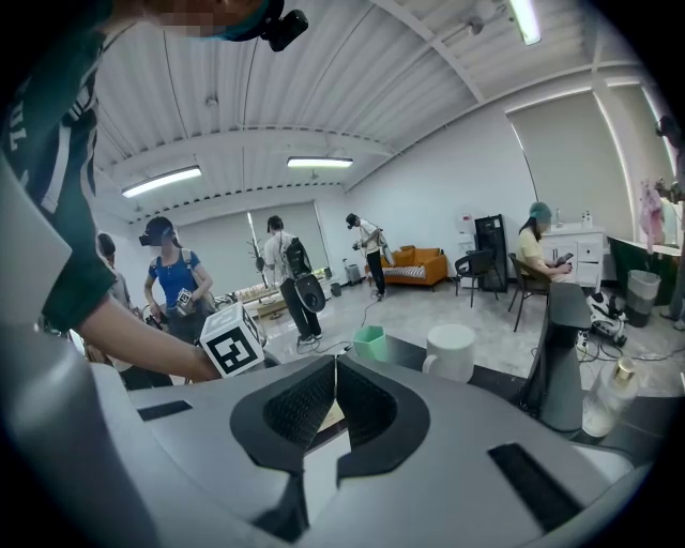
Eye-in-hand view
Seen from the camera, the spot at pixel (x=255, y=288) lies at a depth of 3.45 metres.
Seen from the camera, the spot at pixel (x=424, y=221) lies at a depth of 2.74 metres.
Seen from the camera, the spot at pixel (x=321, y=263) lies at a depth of 4.12 metres.
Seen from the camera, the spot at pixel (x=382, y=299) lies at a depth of 2.73 metres.
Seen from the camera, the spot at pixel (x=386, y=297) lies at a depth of 2.77 metres.
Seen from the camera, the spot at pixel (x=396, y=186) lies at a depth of 2.98 metres.
